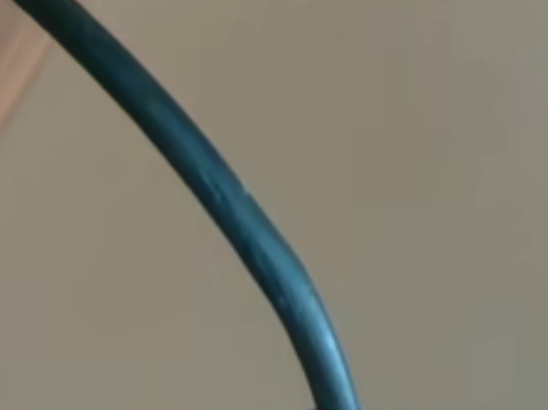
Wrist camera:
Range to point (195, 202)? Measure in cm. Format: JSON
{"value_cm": 63.8}
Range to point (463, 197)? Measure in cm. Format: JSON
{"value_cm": 55.8}
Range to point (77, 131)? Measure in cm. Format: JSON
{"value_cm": 67.6}
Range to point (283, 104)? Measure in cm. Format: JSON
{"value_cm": 60.9}
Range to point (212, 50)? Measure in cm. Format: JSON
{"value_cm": 63.0}
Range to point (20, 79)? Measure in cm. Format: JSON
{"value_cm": 68.0}
